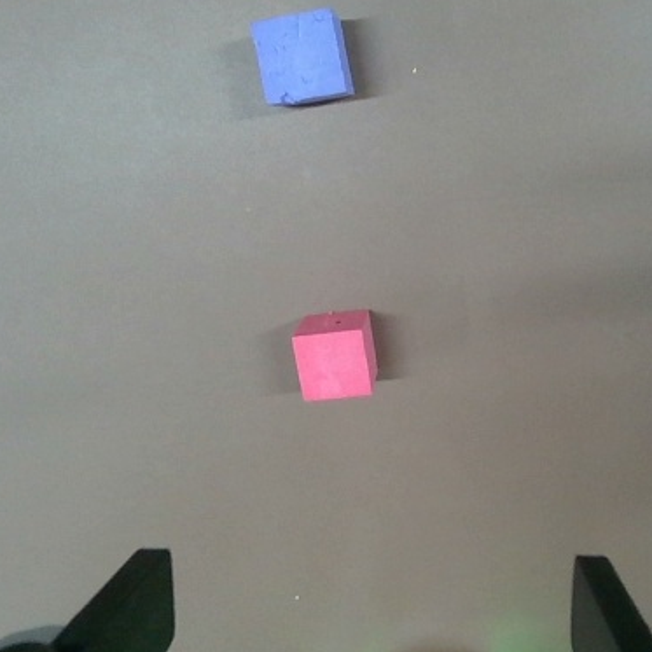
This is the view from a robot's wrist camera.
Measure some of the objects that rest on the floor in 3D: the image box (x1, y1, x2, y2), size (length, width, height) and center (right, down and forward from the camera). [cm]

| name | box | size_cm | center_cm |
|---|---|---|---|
| pink cube | [292, 309, 378, 402] | [6.7, 6.5, 5.9] | [1.3, 2.0, 59.8] |

